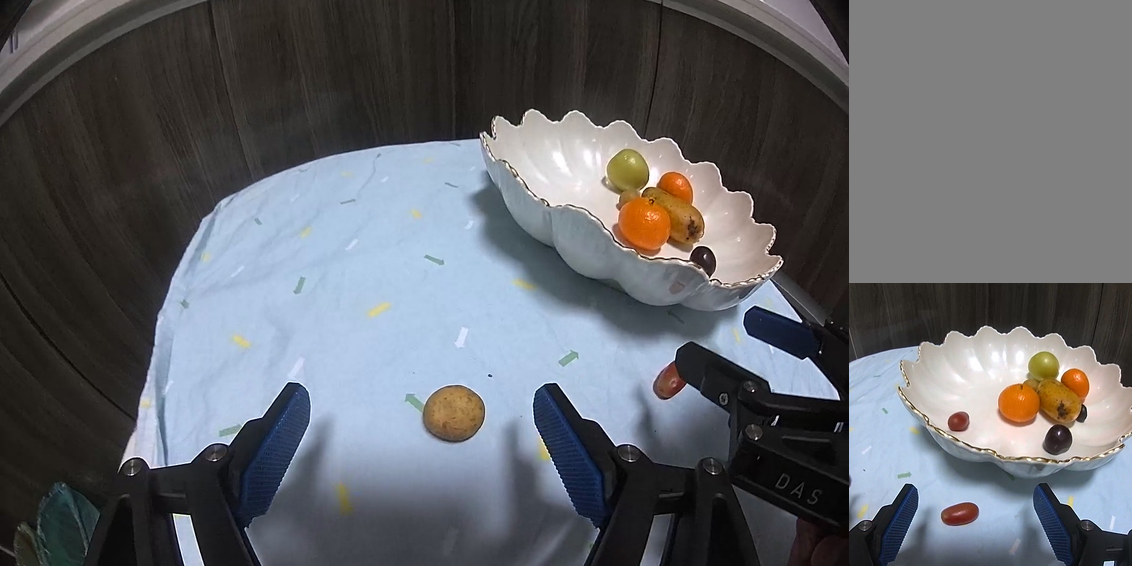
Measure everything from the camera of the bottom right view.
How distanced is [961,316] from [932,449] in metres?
0.51

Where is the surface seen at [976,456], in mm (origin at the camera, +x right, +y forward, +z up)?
(-10, 131, -22)

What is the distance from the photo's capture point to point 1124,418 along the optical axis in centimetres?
17.4

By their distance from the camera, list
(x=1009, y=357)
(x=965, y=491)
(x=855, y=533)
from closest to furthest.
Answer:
(x=855, y=533)
(x=965, y=491)
(x=1009, y=357)

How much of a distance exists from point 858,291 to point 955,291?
28.7cm

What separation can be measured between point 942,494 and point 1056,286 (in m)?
0.48

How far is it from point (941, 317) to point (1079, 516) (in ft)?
1.94

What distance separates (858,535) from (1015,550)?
4.50 inches

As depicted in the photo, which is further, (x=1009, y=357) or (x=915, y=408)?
(x=1009, y=357)

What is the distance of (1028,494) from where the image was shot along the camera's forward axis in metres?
0.16

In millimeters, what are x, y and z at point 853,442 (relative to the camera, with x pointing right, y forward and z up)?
(-168, 194, -21)

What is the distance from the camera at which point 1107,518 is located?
0.462 feet

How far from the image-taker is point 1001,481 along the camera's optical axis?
174 mm

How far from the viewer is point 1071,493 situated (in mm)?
163

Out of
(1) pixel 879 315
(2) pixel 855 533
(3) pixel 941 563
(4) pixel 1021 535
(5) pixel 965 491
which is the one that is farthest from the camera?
(1) pixel 879 315

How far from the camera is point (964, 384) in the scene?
0.904ft

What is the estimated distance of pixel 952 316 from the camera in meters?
0.53

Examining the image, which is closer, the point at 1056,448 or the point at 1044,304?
the point at 1056,448

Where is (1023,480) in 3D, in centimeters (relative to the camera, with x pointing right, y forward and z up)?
(3.1, 17.4, -5.2)

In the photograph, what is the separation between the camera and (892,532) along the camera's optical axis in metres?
0.07

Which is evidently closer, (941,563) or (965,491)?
(941,563)

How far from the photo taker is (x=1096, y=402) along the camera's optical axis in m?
0.24

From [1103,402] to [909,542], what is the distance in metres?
0.27
